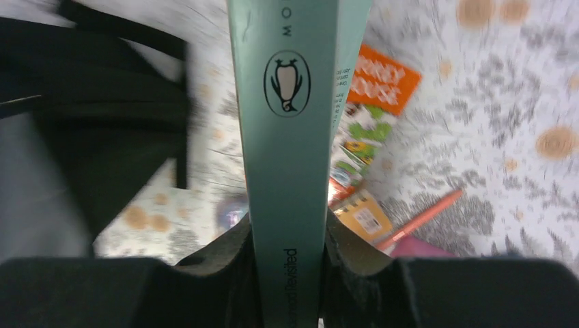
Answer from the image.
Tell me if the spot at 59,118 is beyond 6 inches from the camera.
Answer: yes
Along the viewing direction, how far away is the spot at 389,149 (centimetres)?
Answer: Seen from the camera, the spot at 389,149 lies at a depth of 38 centimetres.
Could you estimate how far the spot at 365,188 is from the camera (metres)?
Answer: Seen from the camera, the spot at 365,188 lies at a depth of 0.39 metres.
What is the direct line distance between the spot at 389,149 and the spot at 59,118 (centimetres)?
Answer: The spot at 389,149 and the spot at 59,118 sit about 34 centimetres from each other.
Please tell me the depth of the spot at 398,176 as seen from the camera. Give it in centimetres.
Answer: Measured from the camera, the spot at 398,176 is 38 centimetres away.
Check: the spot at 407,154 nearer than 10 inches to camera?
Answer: no
